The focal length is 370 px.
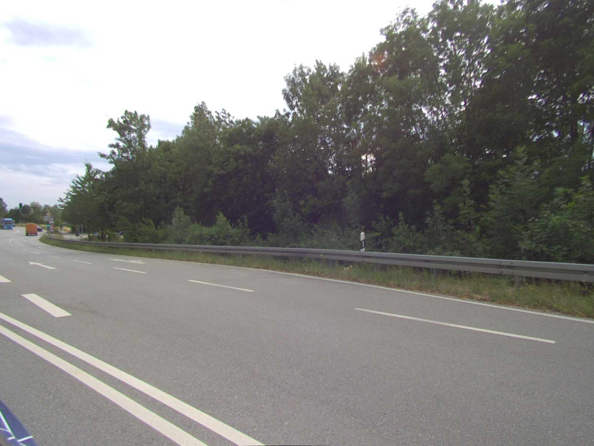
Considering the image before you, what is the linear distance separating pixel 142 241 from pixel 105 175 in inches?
208

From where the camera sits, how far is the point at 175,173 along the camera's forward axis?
123 feet

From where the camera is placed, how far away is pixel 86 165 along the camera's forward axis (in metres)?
43.6

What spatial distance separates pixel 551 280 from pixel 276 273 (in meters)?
7.52

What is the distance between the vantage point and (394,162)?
647 inches

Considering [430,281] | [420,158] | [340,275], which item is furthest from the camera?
[420,158]

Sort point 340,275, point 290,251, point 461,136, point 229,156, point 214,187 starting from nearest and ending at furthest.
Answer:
point 340,275 < point 290,251 < point 461,136 < point 229,156 < point 214,187

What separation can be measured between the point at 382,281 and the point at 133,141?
27.3m

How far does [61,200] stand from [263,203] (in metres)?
27.0

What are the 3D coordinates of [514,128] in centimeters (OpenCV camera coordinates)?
(852, -361, 1473)

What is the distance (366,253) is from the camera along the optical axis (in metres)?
11.0

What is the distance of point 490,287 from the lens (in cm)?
813

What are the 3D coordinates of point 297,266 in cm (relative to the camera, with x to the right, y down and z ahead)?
(2, 151, 1311)

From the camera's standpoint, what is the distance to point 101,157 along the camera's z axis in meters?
28.7

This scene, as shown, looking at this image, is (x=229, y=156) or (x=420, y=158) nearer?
(x=420, y=158)

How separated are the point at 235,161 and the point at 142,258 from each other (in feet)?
28.2

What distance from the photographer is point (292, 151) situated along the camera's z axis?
2502cm

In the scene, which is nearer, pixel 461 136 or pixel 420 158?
pixel 420 158

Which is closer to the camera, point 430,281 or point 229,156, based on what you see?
point 430,281

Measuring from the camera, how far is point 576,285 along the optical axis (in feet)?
23.6

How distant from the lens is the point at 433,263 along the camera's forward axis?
9140mm

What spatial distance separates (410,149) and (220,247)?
9.74 meters

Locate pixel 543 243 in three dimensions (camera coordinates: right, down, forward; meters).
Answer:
(5.67, 0.45, 8.66)
